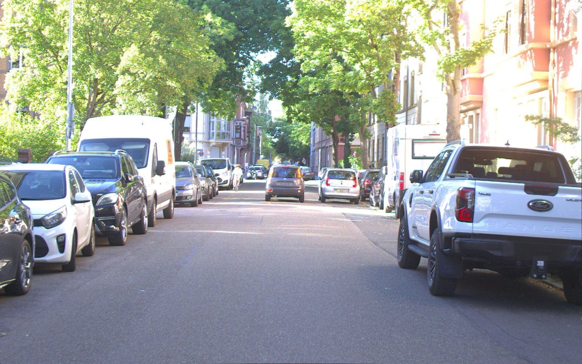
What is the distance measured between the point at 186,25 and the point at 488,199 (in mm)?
30616

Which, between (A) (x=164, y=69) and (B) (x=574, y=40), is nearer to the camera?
(B) (x=574, y=40)

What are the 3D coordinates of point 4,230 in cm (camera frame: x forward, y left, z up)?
(1055, 289, -52)

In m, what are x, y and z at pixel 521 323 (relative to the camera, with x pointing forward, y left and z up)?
(10.35, -2.31, -1.44)

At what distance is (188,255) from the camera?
55.7 ft

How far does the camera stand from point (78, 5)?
3993cm

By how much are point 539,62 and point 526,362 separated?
74.8 feet

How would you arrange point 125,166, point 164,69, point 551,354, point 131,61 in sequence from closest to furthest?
point 551,354 → point 125,166 → point 164,69 → point 131,61

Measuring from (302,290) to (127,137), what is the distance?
13645mm

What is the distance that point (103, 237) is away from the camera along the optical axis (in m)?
16.9

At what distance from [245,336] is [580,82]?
2034cm

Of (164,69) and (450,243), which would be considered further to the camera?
(164,69)

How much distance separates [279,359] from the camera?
810cm

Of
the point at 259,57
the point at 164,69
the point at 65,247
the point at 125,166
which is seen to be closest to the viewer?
the point at 65,247

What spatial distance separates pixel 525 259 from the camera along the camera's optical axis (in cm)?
1106

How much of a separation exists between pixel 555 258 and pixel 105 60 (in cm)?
3091

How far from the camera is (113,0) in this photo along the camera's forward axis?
39.6m

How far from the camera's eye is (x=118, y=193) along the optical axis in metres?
18.4

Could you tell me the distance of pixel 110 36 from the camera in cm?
3997

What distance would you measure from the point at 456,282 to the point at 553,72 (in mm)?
18750

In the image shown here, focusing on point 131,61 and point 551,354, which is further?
point 131,61

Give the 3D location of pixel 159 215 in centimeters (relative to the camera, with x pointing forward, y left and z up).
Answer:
(2405, 300, -85)

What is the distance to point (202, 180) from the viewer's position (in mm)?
35690
